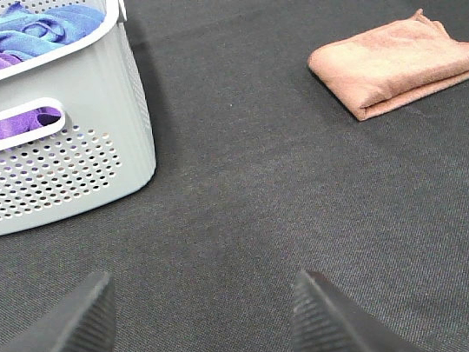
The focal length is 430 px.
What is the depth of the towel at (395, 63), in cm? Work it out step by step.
Physical size ≈ 16.7 cm
Opposite edges: (329, 89), (456, 40)
Size in pixels = √((456 − 329)² + (89 − 40)²) = 136 px
Depth = focal length × physical size ÷ size in pixels = 430 × 16.7 ÷ 136 = 52.8 cm
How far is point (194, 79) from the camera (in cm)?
59.6
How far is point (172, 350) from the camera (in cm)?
36.0
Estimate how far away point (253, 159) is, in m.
0.484
